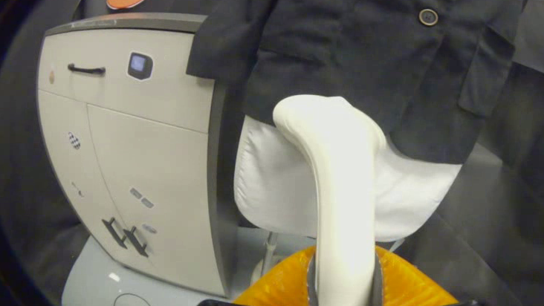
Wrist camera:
### What is the Euclidean distance between the steamer at (x=337, y=192) and the white form at (x=417, y=192)?
Roughly 25.0cm in a straight line.

### In terms of depth, which comes first from the camera: pixel (x=474, y=227) or pixel (x=511, y=142)?
Pixel (x=511, y=142) is nearer.

### how far away is pixel (x=522, y=30) from the camera in this shot
Roughly 35.8cm.

### distance pixel (x=511, y=142) and pixel (x=303, y=301)
Close to 93.0cm.

